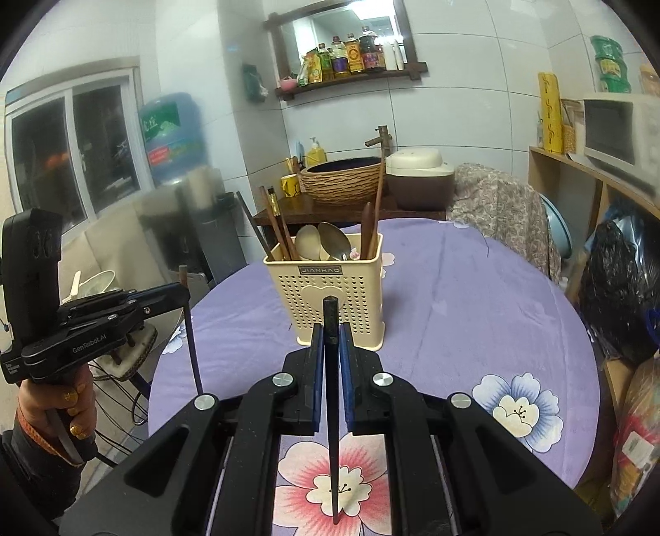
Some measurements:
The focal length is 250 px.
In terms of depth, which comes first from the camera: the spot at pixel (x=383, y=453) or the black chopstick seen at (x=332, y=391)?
the black chopstick seen at (x=332, y=391)
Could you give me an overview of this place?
This looks like a white-tiled room with a table under a purple floral cloth, where a cream basket holds spoons and sticks. Behind it are a basin with a tap, a mirror with bottles on its ledge, and a large blue water bottle near the window. A gripper is in the foreground, a hand holds another device on the left, and shelves with a microwave-like appliance stand on the right.
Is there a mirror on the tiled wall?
Yes, there is.
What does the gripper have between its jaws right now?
It is holding a dark, slender stick that looks like a chopstick.
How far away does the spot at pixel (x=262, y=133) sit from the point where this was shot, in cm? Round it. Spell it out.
one hundred nine centimetres
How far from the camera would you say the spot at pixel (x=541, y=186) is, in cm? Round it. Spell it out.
ninety-one centimetres
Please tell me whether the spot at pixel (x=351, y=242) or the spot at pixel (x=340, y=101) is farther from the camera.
the spot at pixel (x=340, y=101)
